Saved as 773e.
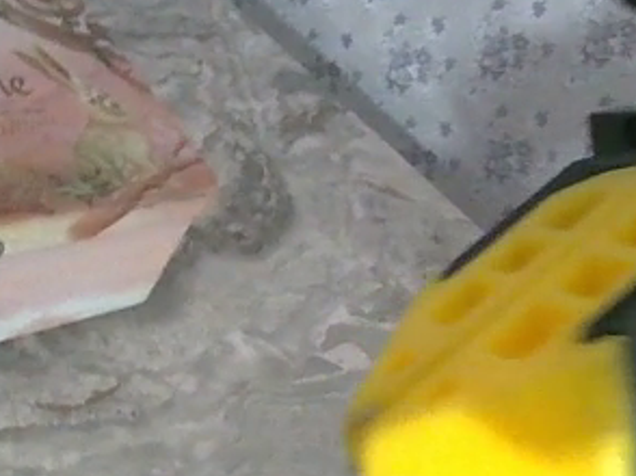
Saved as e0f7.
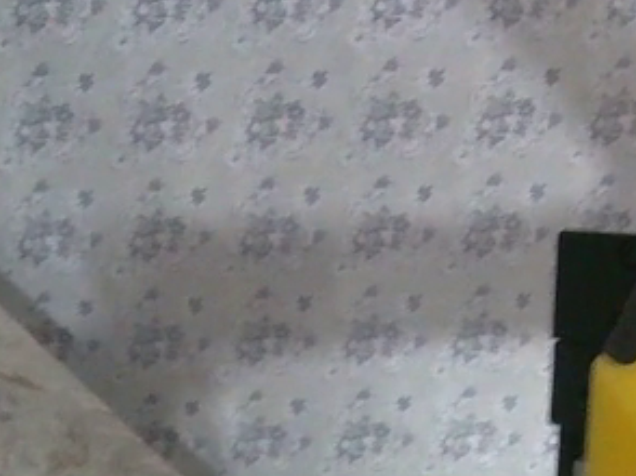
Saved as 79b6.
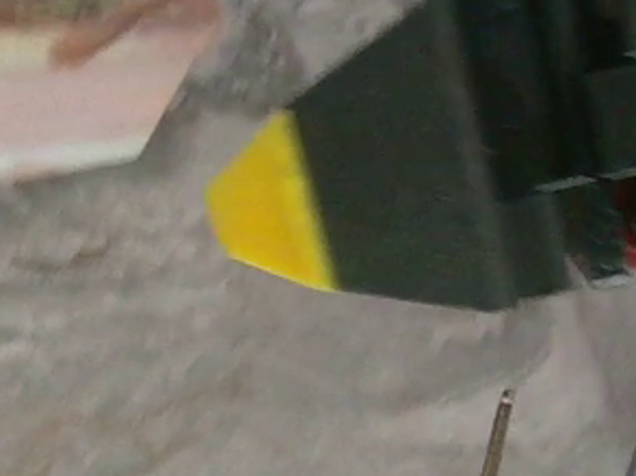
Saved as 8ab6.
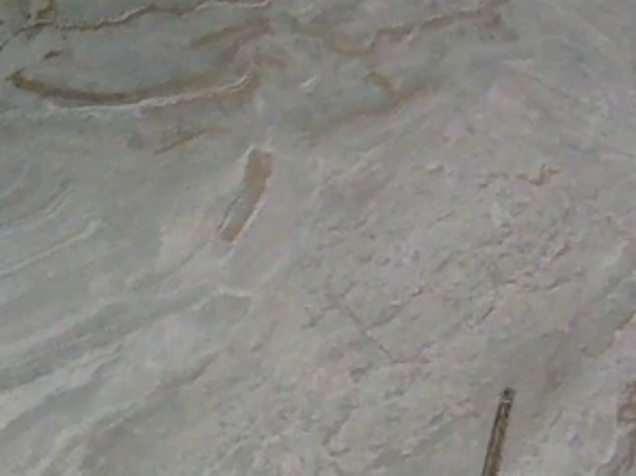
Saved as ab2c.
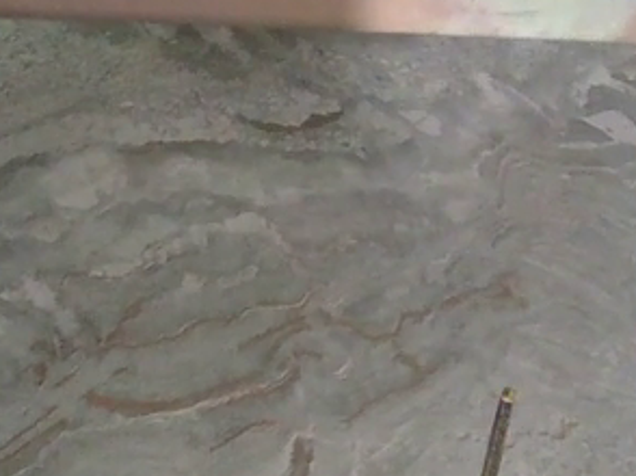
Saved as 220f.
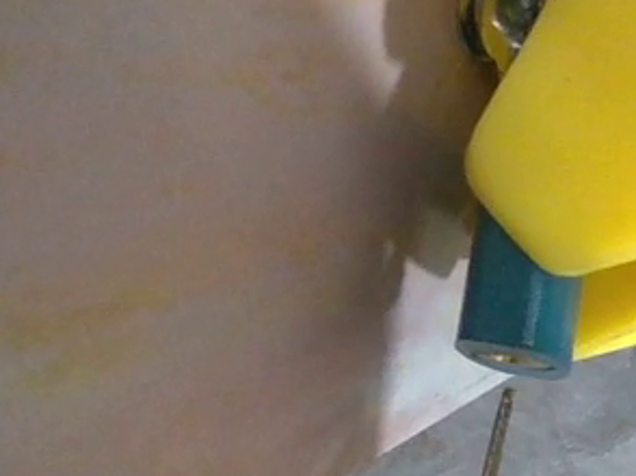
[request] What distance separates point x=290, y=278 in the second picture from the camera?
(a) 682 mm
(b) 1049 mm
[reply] (a) 682 mm
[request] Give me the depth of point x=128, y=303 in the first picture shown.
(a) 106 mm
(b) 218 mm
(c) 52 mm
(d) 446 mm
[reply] (d) 446 mm
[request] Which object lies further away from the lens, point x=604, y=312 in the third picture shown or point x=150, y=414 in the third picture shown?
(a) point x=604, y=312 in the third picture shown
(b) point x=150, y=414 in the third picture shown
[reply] (a) point x=604, y=312 in the third picture shown
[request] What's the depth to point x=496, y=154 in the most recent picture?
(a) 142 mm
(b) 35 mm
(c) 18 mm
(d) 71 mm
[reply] (d) 71 mm
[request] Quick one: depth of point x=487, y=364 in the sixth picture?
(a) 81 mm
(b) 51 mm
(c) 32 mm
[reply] (a) 81 mm
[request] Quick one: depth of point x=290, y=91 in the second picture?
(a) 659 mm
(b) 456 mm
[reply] (a) 659 mm
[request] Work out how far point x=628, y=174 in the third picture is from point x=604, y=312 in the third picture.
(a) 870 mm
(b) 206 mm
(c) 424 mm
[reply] (c) 424 mm
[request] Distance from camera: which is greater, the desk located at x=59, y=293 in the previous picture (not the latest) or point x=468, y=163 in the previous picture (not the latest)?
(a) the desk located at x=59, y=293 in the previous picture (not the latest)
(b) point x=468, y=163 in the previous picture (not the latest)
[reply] (b) point x=468, y=163 in the previous picture (not the latest)
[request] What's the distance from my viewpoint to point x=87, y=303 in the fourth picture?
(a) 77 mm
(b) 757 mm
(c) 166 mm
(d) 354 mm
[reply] (c) 166 mm
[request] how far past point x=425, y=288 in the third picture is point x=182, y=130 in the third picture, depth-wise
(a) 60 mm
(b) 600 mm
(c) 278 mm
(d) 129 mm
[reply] (c) 278 mm
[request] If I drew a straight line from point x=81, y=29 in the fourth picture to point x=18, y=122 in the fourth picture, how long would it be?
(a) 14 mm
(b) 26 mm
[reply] (b) 26 mm
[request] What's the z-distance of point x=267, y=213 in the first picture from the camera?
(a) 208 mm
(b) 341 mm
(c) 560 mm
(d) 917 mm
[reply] (c) 560 mm
